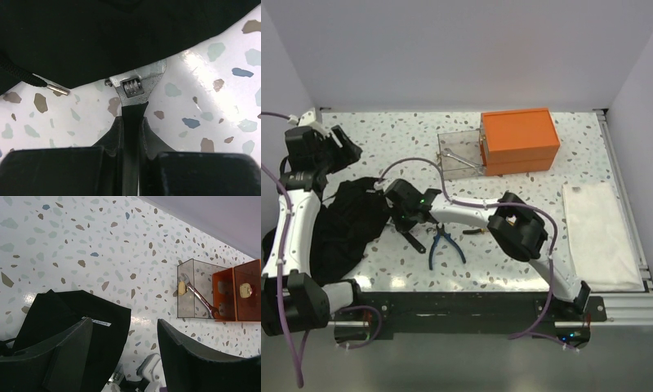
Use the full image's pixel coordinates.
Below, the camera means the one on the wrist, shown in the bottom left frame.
> Estimate the distance from the camera to the silver spanner at x=195, y=295.
0.498 m
> The point at x=28, y=307 vs the point at x=159, y=216, which is nearer the lens?
The point at x=28, y=307
> Can you tell how far the point at x=140, y=384 is from the camera?
0.214 m
> Is the point at x=169, y=292 further away from the camera than the point at x=78, y=325? Reply YES or NO.
YES
